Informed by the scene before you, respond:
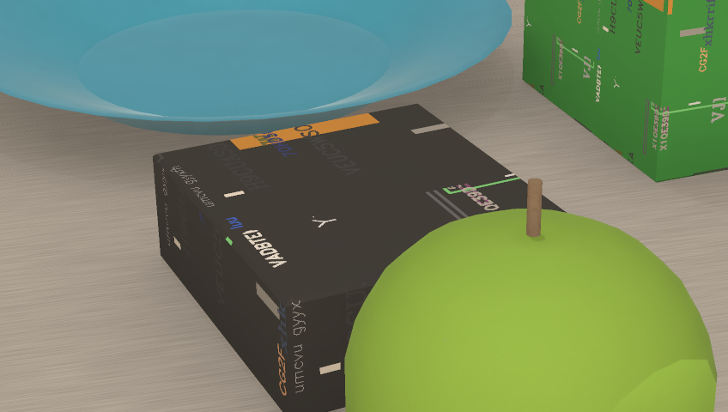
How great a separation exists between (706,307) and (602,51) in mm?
107

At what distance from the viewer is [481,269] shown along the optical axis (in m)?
0.266

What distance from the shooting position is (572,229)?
0.907 feet

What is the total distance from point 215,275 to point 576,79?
15.9 centimetres

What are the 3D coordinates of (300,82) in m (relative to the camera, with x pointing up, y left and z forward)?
(0.039, 0.020, 0.503)

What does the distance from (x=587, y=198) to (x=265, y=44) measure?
151mm

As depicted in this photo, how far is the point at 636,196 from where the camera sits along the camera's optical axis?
0.432 m

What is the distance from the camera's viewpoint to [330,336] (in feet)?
1.078

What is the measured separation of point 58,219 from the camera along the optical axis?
1.393 ft

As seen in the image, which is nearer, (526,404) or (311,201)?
(526,404)

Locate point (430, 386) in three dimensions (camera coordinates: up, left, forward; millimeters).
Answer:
(-30, -11, 260)

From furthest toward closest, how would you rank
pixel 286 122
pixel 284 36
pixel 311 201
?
pixel 284 36 → pixel 286 122 → pixel 311 201

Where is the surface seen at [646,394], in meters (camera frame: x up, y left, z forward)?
(-0.031, -0.047, 0.258)

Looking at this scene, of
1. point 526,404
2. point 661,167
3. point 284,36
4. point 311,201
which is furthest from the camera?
point 284,36

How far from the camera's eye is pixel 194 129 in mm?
468

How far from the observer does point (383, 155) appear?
15.23 inches

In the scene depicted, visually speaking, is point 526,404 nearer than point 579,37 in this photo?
Yes

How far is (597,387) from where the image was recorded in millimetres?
255

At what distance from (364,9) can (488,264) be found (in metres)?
0.302

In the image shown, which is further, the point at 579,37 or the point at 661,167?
the point at 579,37

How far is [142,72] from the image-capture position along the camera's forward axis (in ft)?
1.683

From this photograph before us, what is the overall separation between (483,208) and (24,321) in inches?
4.44

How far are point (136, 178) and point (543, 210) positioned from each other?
18.9 centimetres
